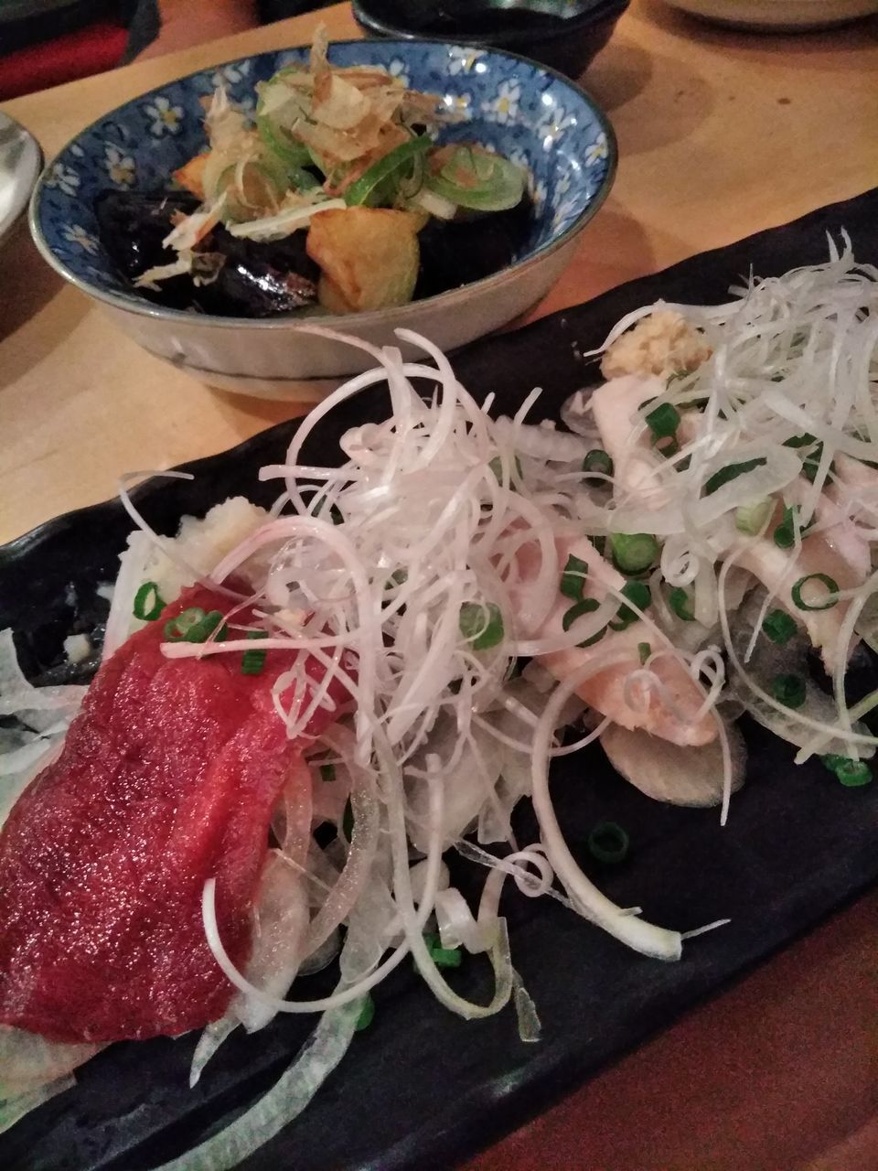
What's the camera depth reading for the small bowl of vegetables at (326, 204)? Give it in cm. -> 30.1 cm.
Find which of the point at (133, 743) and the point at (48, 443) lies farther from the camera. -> The point at (48, 443).
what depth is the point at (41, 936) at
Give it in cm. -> 23.1 cm.
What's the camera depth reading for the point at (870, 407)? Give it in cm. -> 26.4 cm.
